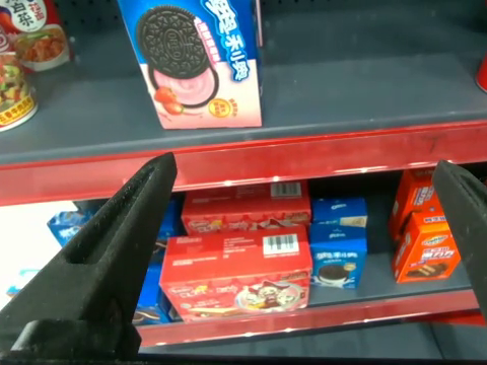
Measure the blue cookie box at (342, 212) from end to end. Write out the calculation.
True span ≈ 9.8 cm
Endpoints: (312, 212), (366, 212)
Span in the image = 366 - 312 = 54 px
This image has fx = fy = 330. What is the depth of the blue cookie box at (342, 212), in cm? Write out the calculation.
Distance = focal length · true span / span in the image = 330 · 9.8 / 54 = 59.9 cm
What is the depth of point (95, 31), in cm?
47.7
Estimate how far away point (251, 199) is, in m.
0.620
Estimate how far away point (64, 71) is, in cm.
41.1
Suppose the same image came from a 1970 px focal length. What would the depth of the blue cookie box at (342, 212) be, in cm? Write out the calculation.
Distance = focal length · true span / span in the image = 1970 · 9.8 / 54 = 357.5 cm
